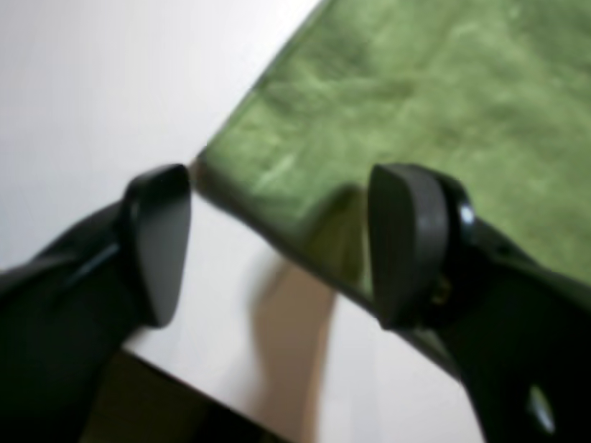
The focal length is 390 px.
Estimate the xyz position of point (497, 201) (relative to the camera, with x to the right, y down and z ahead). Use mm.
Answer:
(75, -8, 148)

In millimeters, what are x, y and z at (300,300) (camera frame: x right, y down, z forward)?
(2, 27, 132)

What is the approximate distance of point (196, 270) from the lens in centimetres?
12.4

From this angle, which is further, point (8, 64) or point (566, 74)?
point (566, 74)

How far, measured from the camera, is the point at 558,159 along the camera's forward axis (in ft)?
0.498

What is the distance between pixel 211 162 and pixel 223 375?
6.9 centimetres

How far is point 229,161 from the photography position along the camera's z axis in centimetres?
12.1

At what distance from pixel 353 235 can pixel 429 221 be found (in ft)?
0.180

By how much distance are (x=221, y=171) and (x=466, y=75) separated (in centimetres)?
9.2

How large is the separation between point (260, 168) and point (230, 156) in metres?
0.010

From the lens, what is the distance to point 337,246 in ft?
0.432

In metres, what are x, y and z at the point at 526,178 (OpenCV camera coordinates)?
(0.087, -0.016, 0.150)

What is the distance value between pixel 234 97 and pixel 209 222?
0.040 m

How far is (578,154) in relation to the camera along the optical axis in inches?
6.04

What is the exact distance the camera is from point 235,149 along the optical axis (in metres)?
0.121

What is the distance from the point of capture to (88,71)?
0.365 ft

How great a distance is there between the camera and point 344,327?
0.137 m

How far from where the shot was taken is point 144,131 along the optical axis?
0.381 ft

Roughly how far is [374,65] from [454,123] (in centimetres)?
3.6
